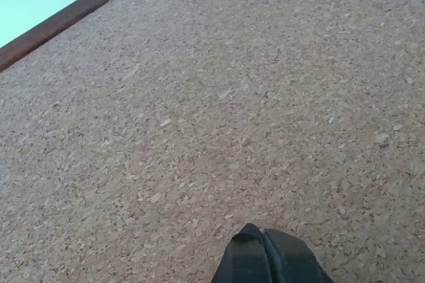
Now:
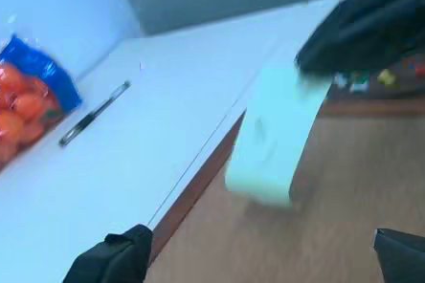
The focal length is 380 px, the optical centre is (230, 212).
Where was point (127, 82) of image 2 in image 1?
out of view
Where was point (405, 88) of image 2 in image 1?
out of view
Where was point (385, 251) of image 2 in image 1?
on the gripper
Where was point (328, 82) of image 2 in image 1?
out of view
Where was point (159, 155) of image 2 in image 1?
out of view
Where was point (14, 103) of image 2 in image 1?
out of view
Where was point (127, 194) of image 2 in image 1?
out of view
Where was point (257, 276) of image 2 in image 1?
[229, 9]
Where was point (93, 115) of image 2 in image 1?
out of view
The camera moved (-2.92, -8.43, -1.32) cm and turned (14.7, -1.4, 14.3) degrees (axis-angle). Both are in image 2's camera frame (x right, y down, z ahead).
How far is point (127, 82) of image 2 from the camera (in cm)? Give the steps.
Same point in image 1: out of view, so can't triangulate
Depth by eye ≈ 55.7 cm
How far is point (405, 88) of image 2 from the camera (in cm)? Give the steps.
Same point in image 1: out of view, so can't triangulate
Depth by eye ≈ 28.9 cm
